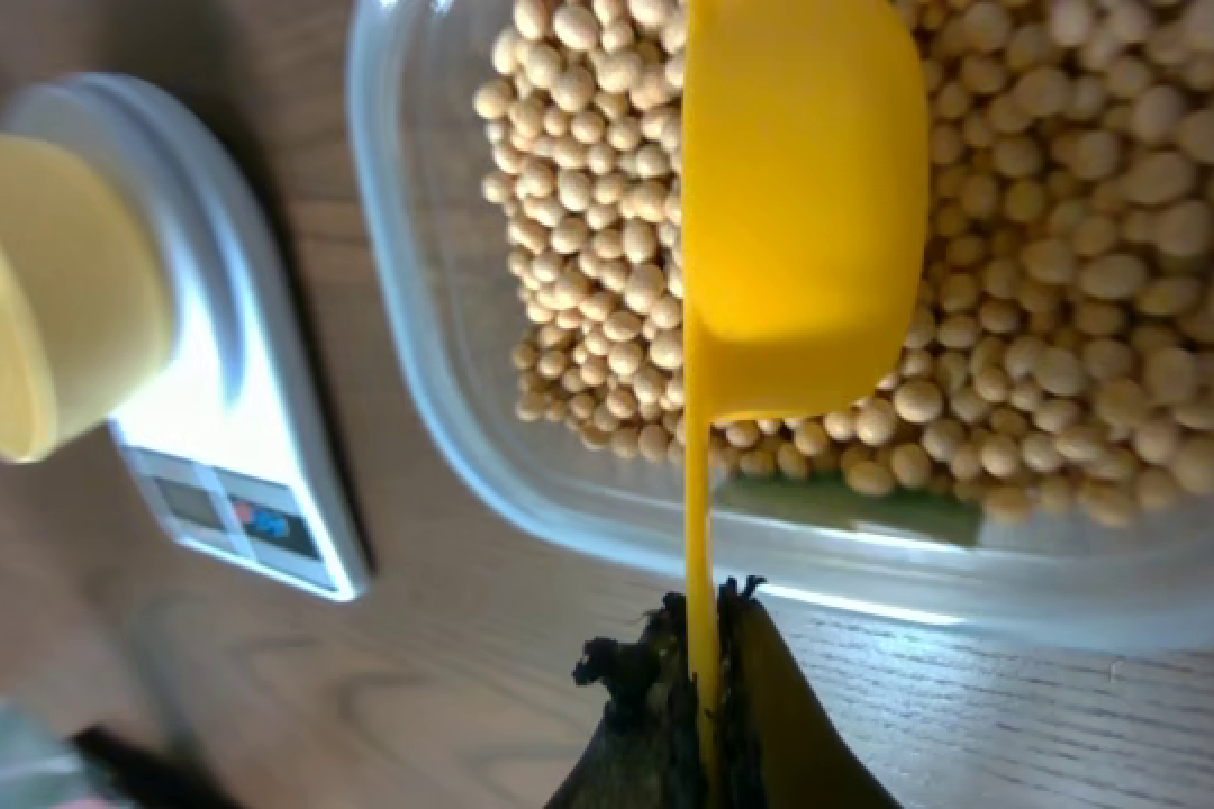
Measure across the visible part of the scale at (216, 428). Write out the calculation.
Actual size: about 22.0 cm
Opposite edges: (94, 74), (285, 583)
Size in the image = sqrt((285 - 94)^2 + (583 - 74)^2) = 544 px
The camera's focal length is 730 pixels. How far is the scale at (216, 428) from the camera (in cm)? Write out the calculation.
Depth = focal length * actual size / size in the image = 730 * 22.0 / 544 = 29.5 cm
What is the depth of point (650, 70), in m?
0.125
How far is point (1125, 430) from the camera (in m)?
0.105
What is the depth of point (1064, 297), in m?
0.109
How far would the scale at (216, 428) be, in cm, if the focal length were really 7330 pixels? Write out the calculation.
Depth = focal length * actual size / size in the image = 7330 * 22.0 / 544 = 296.4 cm
